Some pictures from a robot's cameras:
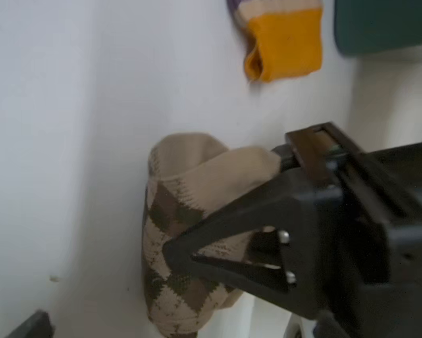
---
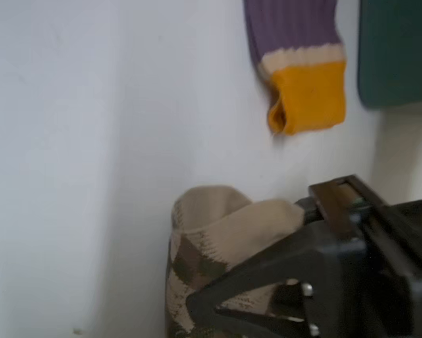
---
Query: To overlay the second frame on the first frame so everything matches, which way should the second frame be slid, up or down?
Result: Up
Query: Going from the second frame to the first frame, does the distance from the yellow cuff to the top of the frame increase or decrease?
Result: Decrease
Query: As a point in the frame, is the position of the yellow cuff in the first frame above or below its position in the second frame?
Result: Above
